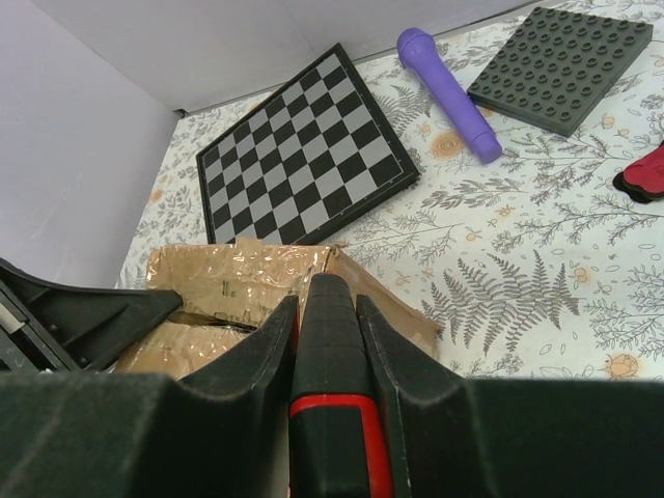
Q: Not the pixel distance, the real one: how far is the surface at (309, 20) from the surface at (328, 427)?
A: 66.5 centimeters.
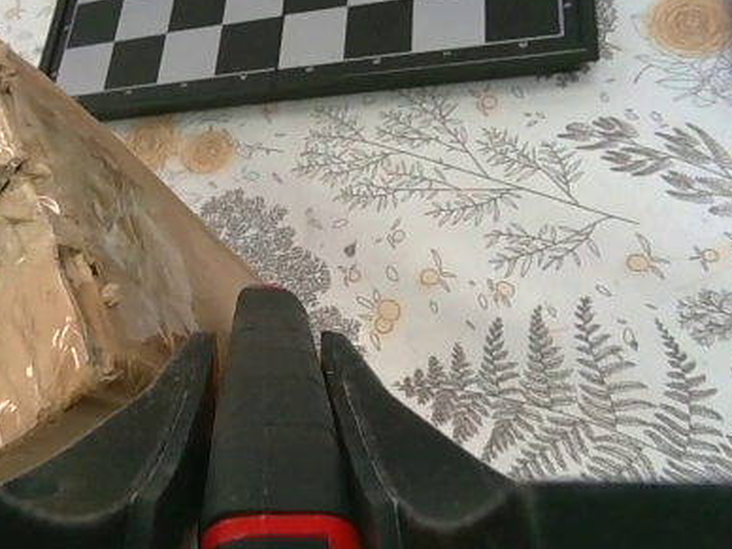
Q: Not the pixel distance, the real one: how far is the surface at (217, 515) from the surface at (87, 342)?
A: 5.5 centimeters.
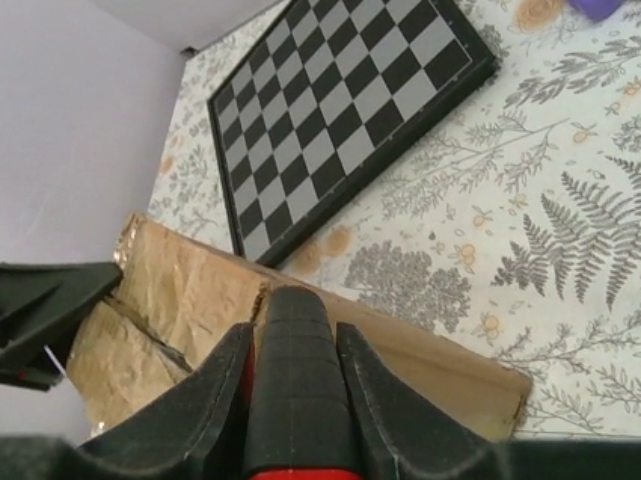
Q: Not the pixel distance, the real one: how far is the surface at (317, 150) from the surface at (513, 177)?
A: 20.8 centimeters.
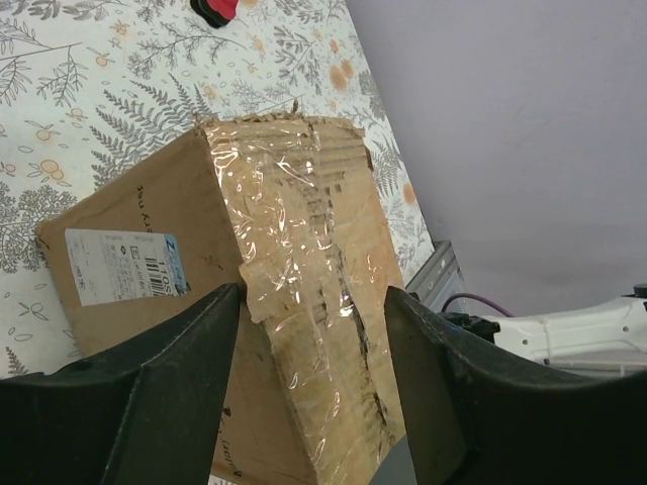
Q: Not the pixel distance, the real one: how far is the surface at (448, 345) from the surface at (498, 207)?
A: 69.4 centimeters.
